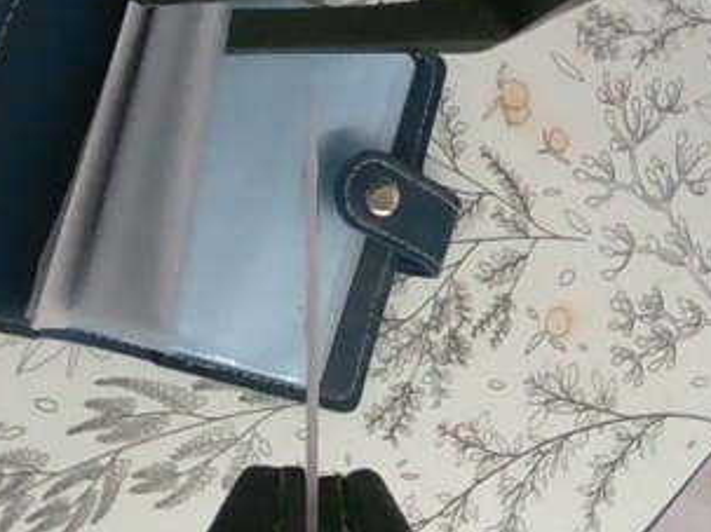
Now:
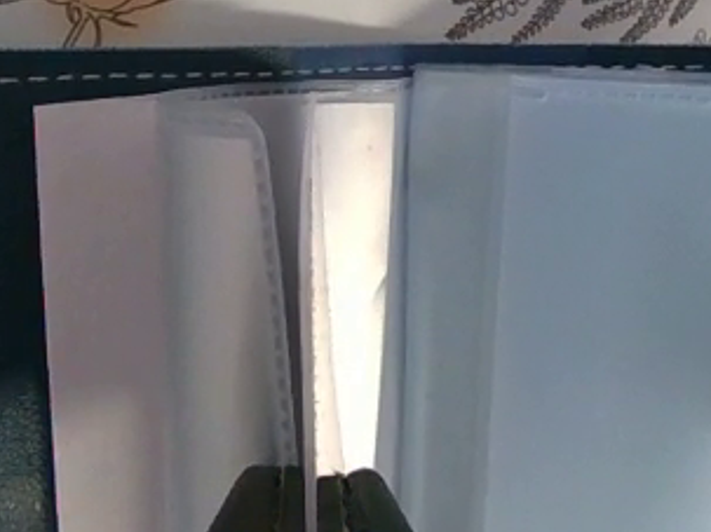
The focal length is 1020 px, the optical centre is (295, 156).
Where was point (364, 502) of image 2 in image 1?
on the gripper
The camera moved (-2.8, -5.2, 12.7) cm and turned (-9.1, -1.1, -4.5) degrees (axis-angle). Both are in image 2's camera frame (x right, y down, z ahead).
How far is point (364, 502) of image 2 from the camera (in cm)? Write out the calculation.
Match in image 1: it moves with the camera, so can't triangulate
Depth by eye ≈ 8.2 cm
